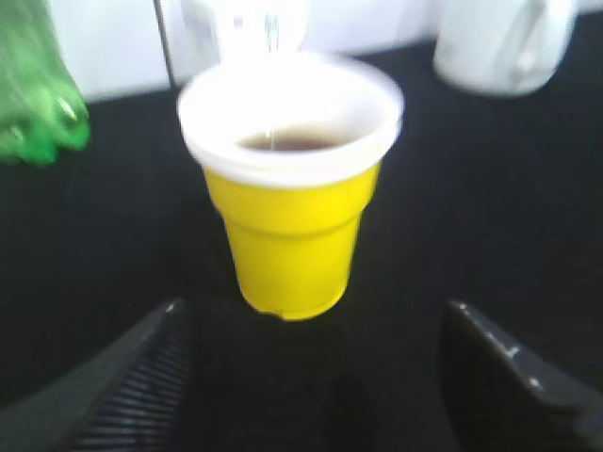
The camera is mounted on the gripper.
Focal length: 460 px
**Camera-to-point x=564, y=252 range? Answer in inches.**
8.5

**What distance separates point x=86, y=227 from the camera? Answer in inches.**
9.2

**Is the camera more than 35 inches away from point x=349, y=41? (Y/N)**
N

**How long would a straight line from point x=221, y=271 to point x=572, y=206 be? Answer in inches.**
7.2

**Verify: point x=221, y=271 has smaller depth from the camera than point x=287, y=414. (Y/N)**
N

